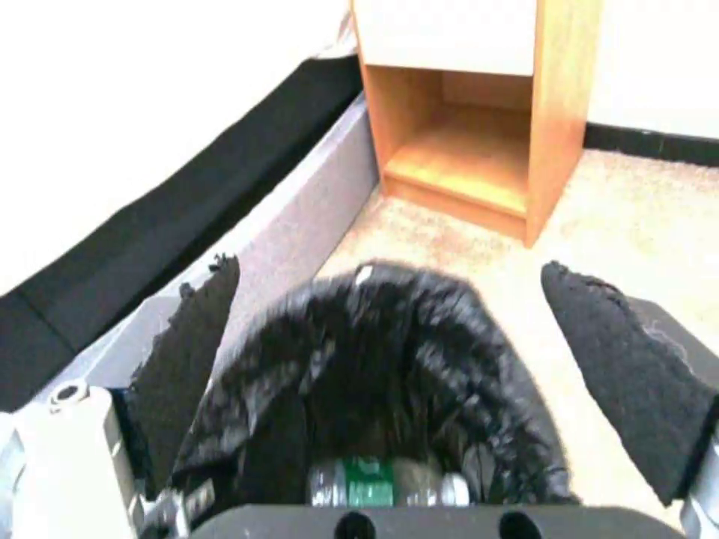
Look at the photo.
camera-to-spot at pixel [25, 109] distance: 17.8in
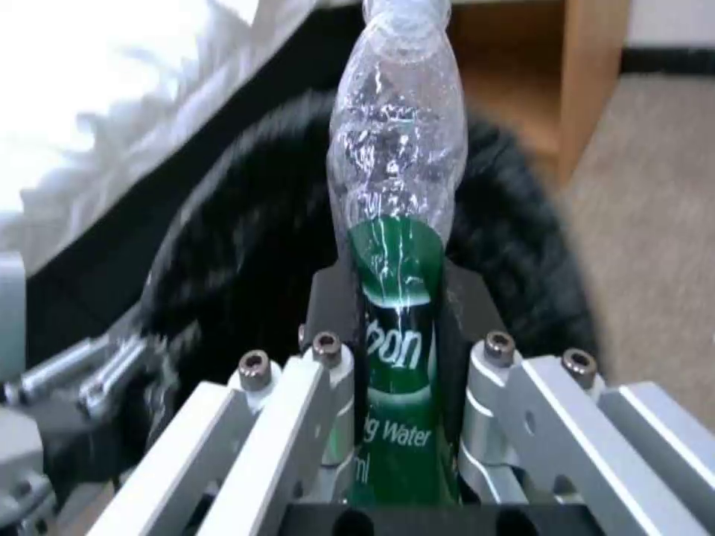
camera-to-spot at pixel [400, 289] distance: 4.2in
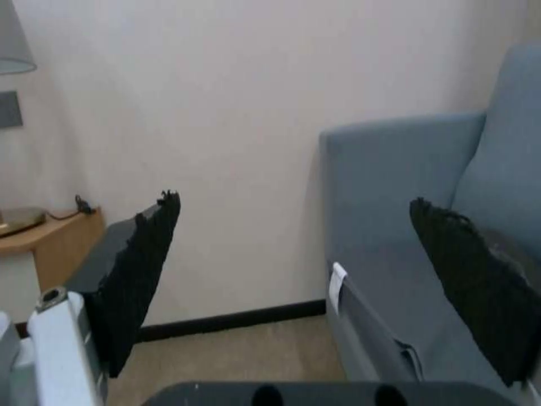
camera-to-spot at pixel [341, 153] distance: 35.9in
